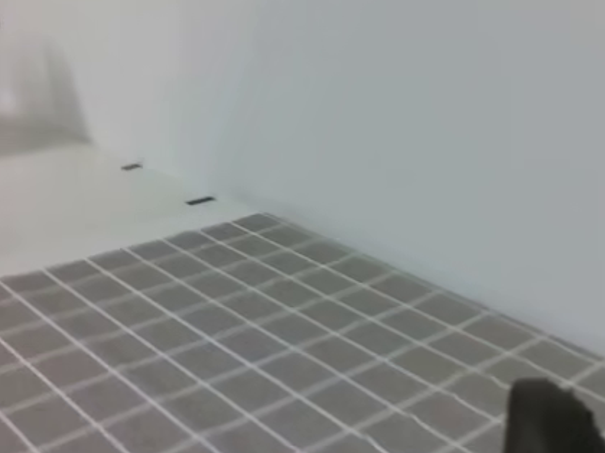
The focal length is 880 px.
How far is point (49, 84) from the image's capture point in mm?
1199

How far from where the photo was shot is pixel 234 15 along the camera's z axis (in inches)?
33.89

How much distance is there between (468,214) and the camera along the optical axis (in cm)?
69.1

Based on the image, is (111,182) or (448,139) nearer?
(448,139)

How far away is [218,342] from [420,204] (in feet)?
0.717

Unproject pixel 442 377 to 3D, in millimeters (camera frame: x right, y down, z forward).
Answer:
(93, 100, 582)

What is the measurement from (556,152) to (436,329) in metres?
0.152

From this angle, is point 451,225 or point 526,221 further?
point 451,225

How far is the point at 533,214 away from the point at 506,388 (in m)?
0.141

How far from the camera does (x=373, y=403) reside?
547 millimetres

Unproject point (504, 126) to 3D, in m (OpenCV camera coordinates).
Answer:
(0.147, -0.073, 0.649)

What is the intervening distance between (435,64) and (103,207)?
39.1 cm

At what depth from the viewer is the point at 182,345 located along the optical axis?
607 millimetres

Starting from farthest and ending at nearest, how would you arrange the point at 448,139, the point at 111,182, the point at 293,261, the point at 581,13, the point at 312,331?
the point at 111,182
the point at 293,261
the point at 448,139
the point at 312,331
the point at 581,13

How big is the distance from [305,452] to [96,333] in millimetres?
200

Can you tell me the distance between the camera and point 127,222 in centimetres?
85.7

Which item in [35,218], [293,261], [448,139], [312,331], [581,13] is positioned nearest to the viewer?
[581,13]

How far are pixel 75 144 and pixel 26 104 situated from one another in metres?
0.181

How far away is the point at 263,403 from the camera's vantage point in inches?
21.23

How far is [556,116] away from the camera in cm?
61.5

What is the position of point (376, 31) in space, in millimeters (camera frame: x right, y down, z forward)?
(60, -159, 726)

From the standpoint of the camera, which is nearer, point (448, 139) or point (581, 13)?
point (581, 13)

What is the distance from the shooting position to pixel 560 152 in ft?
2.030
